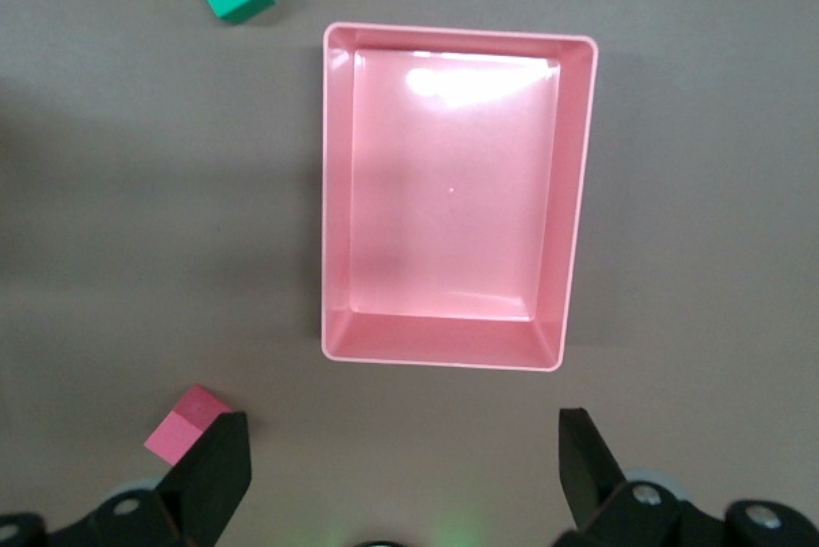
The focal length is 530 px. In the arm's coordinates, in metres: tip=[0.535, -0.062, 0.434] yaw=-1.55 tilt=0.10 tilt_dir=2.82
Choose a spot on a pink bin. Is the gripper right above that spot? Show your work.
Pink bin: pixel (457, 197)
Spot straight below the gripper: (438, 195)
Gap right in the image ≈ 0.020 m
Gap up in the image ≈ -0.001 m
Image right, in the arm's axes = (cos(yaw), sin(yaw)) = (cos(-1.55), sin(-1.55)) = (0.021, -1.000)
Image up, in the arm's axes = (-sin(yaw), cos(yaw)) = (1.000, 0.021)
Move = gap right × image right + gap up × image up = 0.020 × (0.021, -1.000) + (-0.001) × (1.000, 0.021) = (-0.001, -0.020) m
Target = tip + move = (0.535, -0.062) + (-0.001, -0.020) = (0.534, -0.082) m
Distance to move = √((-0.001)² + (-0.020)²) = 0.02002 m
Lined up (within 0.02 m)? 0.02002 ≥ 0.02, so no
